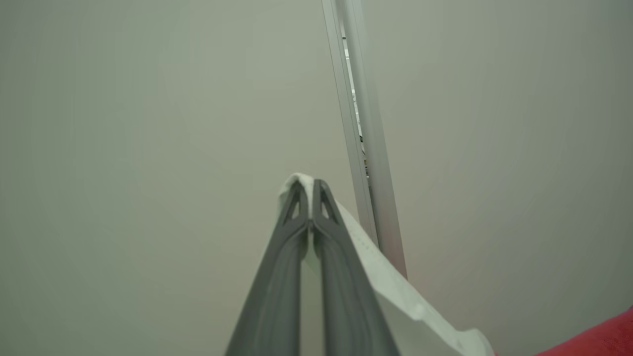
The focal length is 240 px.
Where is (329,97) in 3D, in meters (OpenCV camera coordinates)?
(0.022, -0.124, 0.420)

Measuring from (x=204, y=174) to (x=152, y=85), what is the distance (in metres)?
0.15

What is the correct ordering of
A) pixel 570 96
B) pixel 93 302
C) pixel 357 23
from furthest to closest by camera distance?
pixel 570 96
pixel 357 23
pixel 93 302

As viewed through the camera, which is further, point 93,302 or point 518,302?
point 518,302

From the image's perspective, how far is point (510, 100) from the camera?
1.577ft

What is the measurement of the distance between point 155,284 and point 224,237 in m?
0.11

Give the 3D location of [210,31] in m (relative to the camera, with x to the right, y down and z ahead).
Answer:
(-0.170, -0.218, 0.382)

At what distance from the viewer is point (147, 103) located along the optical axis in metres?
0.35

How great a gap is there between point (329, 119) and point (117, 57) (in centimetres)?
32.8

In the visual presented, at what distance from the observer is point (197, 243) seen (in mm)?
353

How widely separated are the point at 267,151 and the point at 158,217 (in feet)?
0.61

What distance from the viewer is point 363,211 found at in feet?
1.39

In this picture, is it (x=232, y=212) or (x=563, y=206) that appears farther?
(x=563, y=206)

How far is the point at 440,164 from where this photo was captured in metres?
0.46

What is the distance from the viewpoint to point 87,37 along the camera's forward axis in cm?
32.6

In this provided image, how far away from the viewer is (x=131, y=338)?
321mm

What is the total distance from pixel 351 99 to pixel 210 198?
0.940 feet

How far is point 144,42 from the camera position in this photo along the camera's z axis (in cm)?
35.6

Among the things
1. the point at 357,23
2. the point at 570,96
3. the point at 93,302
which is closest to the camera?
the point at 93,302

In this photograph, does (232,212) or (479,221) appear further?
(479,221)

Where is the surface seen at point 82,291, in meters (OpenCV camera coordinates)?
(-0.322, 0.169, 0.313)

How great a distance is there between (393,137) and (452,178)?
0.478ft

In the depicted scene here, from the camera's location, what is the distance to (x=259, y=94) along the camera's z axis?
1.289 ft
